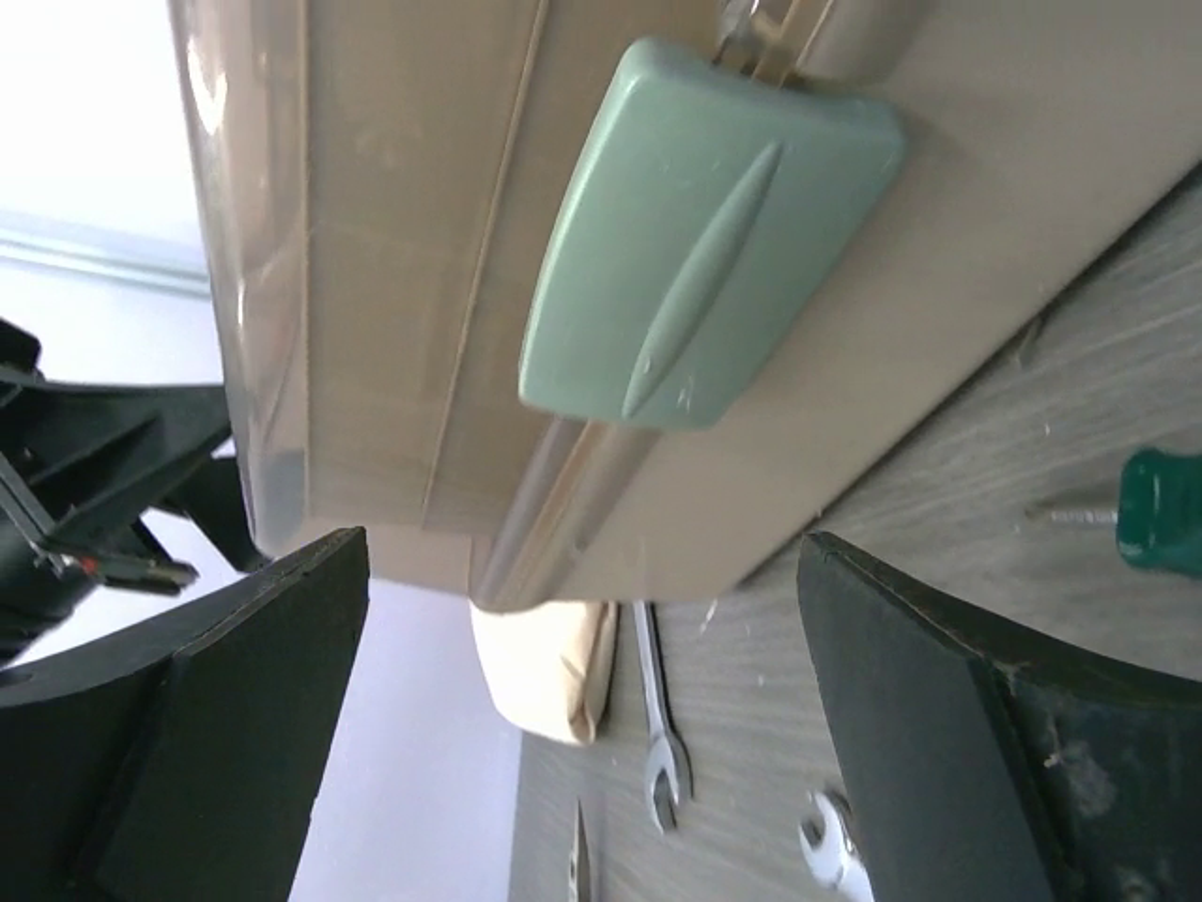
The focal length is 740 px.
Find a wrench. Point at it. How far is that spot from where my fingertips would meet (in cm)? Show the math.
Where the fingertips would meet: at (580, 548), depth ≈ 14.9 cm
Wrench: at (669, 775), depth ≈ 37.8 cm
Forward = object depth − fingertip depth = 37.8 − 14.9 = 22.9 cm
Right of the fingertips ≈ 4.3 cm
Down from the fingertips ≈ 14.4 cm
Distance = √(forward² + right² + down²) = √(22.9² + 4.3² + 14.4²) = 27.4 cm
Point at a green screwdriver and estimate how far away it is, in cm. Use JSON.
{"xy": [1154, 515], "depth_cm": 13.7}
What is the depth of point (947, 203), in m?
0.162
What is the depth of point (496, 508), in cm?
26.9
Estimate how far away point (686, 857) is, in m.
0.355
